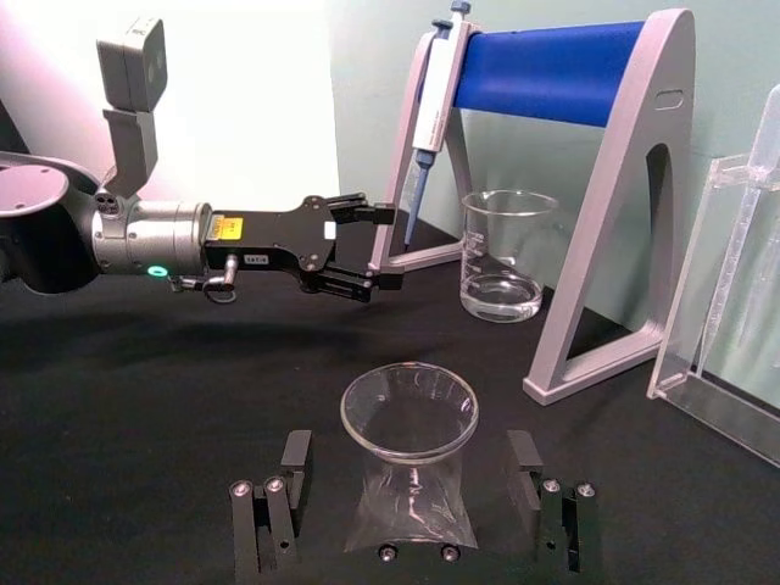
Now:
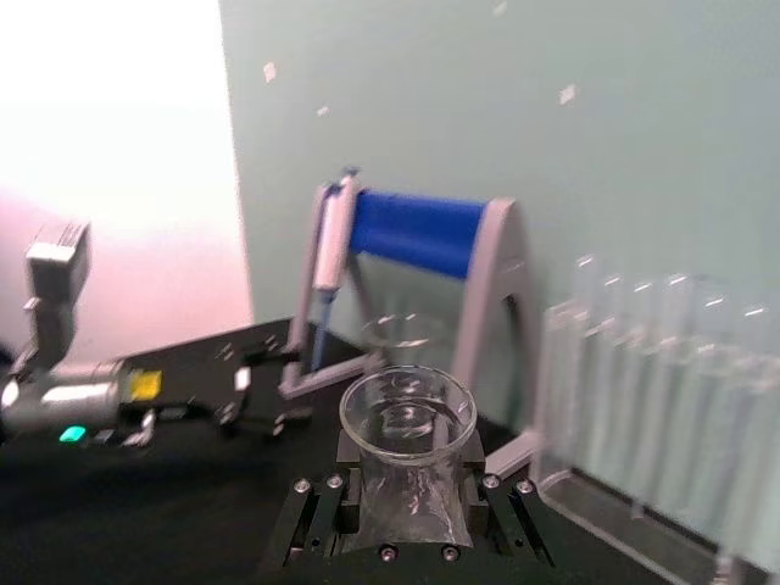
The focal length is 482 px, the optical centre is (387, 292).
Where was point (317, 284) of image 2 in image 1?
[416, 144]
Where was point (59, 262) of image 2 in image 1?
[131, 50]
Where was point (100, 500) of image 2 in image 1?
[189, 349]
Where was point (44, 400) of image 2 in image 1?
[128, 232]
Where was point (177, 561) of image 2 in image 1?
[259, 410]
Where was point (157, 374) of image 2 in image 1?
[241, 219]
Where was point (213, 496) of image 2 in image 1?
[297, 357]
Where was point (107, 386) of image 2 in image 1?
[192, 223]
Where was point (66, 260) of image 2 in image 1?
[139, 48]
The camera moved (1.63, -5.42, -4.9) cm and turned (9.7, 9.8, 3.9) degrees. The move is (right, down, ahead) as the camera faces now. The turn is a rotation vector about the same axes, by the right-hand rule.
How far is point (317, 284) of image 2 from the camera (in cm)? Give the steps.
Same point in image 1: (416, 144)
Lens distortion: small
Corrected for the turn = (416, 144) rotated by (-9.7, -9.8, -3.9) degrees = (326, 230)
Disparity in y = 230 − 284 = -54 px
Pixels from centre = 230 − 292 = -62 px
Depth = (focal length × move down − pixels from centre × move ahead) / disparity = (482 × (-5.42) − (-62) × (-4.9)) / (-54) = (-2612.44 − 303.8) / (-54) = -2916.24 / (-54) = 54.0 cm
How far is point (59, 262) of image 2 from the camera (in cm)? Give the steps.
Same point in image 1: (131, 50)
Lens distortion: small
Corrected for the turn = (131, 50) rotated by (-9.7, -9.8, -3.9) degrees = (22, 145)
Disparity in y = 145 − 262 = -117 px
Pixels from centre = 145 − 292 = -147 px
Depth = (focal length × move down − pixels from centre × move ahead) / disparity = (482 × (-5.42) − (-147) × (-4.9)) / (-117) = (-2612.44 − 720.3) / (-117) = -3332.74 / (-117) = 28.5 cm
